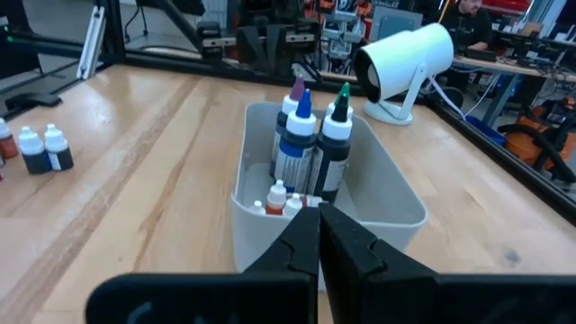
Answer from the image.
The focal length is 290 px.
If the robot exchanged the positions of the white cylinder at [389, 58] and the bottle at [299, 138], would the bottle at [299, 138] appear on the right or left of the white cylinder at [389, 58]?
a: right b: left
a: right
If the white cylinder at [389, 58] were picked up and set down right beside the bottle at [299, 138], would it have moved mostly away from the camera or toward the camera?
a: away from the camera b: toward the camera
b: toward the camera
A bar sliding in from the right side of the image would reach which one last, the white cylinder at [389, 58] or the bottle at [299, 138]?
a: the white cylinder b: the bottle
b: the bottle
Discarding the one that sits lower in the picture, which of the bottle at [299, 138] or the white cylinder at [389, 58] is kept?
a: the white cylinder b: the bottle
a: the white cylinder
